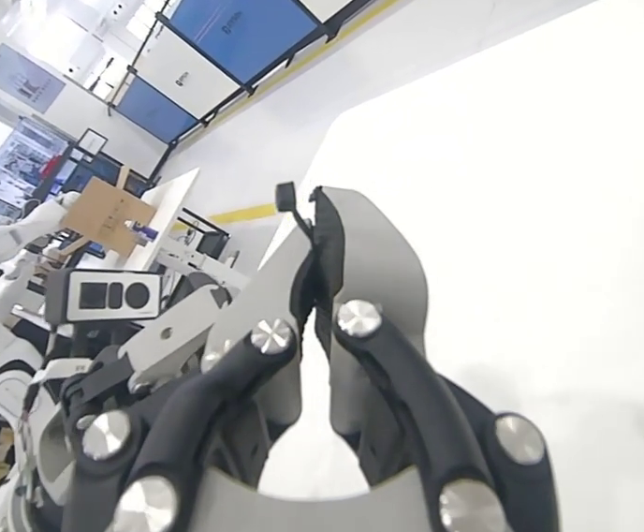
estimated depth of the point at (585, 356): 266 millimetres
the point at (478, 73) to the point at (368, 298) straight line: 491 millimetres
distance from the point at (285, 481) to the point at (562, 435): 266 millimetres
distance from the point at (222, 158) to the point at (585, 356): 4199 millimetres
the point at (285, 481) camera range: 428 millimetres
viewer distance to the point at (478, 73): 481 millimetres
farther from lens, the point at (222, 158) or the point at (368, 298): The point at (222, 158)
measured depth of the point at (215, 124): 4930 millimetres
